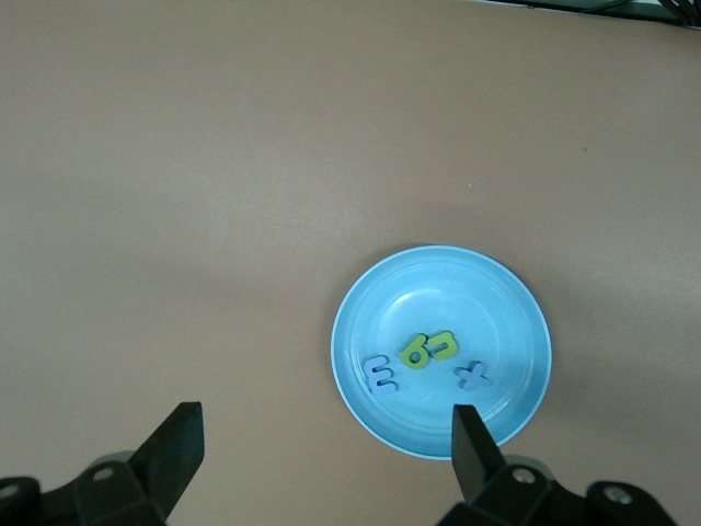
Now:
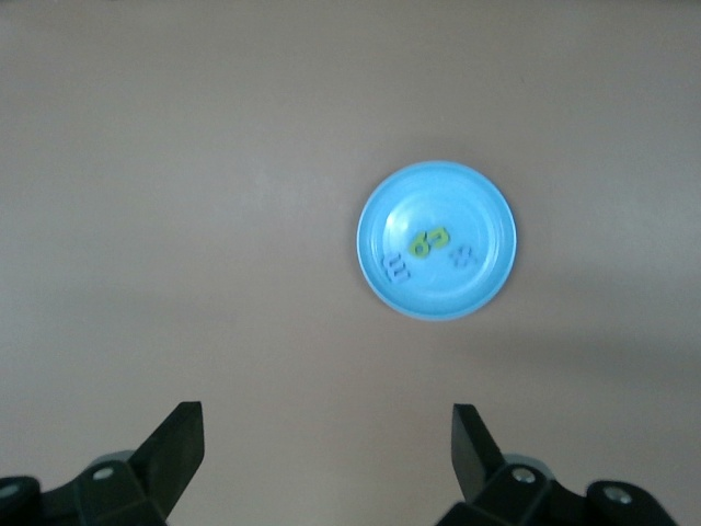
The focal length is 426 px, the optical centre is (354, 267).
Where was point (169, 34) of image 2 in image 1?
[128, 19]
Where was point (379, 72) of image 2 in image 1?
[395, 111]
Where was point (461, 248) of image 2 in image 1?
[473, 364]
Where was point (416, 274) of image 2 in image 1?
[407, 387]
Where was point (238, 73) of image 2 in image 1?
[209, 84]
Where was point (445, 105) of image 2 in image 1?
[477, 168]
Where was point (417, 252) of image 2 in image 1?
[412, 360]
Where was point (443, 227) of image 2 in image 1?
[451, 332]
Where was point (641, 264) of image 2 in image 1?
out of view
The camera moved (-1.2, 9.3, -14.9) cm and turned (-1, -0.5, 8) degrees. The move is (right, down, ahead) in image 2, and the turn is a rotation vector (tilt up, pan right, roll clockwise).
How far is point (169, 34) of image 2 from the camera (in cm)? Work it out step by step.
In image 1: (128, 19)
Lens distortion: small
Without the rotation = (128, 19) rotated by (1, 0.5, -8) degrees = (98, 44)
Disparity in x = 98 - 169 = -71 px
Pixels from centre = 98 - 354 = -256 px
Depth = (focal length * move right - pixels from centre * move ahead) / disparity = (426 * (-1.2) - (-256) * (-14.9)) / (-71) = (-511.2 - 3814.4) / (-71) = -4325.6 / (-71) = 60.9 cm
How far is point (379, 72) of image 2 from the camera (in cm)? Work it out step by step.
In image 1: (395, 111)
Lens distortion: small
Without the rotation = (395, 111) rotated by (1, 0.5, -8) degrees = (376, 98)
Disparity in y = 98 - 72 = 26 px
Pixels from centre = 98 - 267 = -169 px
Depth = (focal length * move down - pixels from centre * move ahead) / disparity = (426 * 9.3 - (-169) * (-14.9)) / 26 = (3961.8 - 2518.1) / 26 = 1443.7 / 26 = 55.5 cm
